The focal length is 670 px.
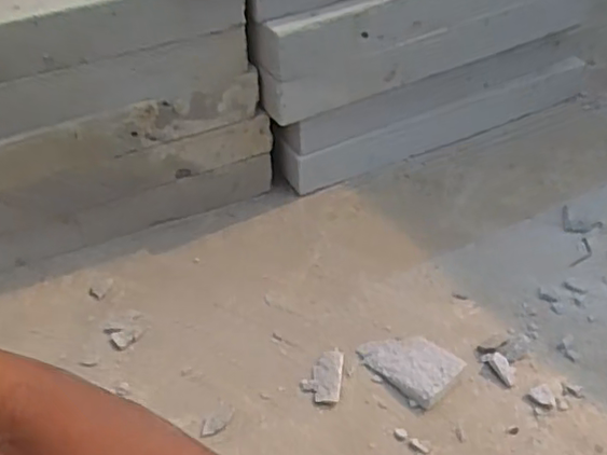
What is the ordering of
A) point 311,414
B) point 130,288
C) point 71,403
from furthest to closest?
1. point 130,288
2. point 311,414
3. point 71,403

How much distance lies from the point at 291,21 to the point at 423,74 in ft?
0.853

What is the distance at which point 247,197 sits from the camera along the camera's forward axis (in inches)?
45.51

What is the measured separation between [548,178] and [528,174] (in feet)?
0.108

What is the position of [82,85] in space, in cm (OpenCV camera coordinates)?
(-30.3, -19.3, 92.0)

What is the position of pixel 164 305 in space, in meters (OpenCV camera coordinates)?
(-0.204, 0.115, 0.976)

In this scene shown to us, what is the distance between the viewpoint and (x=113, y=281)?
3.367ft

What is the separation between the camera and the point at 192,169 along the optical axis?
107.8 cm

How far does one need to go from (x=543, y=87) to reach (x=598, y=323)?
1.740 ft

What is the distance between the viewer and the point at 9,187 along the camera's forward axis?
37.77 inches

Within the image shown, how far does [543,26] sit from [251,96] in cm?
54.2

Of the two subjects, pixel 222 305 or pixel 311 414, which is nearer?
pixel 311 414

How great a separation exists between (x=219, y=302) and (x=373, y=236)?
0.278m

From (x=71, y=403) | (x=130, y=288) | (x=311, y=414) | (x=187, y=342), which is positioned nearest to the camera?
(x=71, y=403)

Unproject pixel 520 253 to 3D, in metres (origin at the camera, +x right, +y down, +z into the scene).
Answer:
(0.327, 0.041, 1.032)

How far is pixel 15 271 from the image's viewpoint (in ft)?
3.375

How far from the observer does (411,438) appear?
0.800 metres

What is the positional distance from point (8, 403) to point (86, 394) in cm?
4.1

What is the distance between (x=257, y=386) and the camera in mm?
860

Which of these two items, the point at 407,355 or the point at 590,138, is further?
the point at 590,138

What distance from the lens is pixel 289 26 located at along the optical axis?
38.02 inches

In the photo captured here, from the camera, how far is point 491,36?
116.0 centimetres
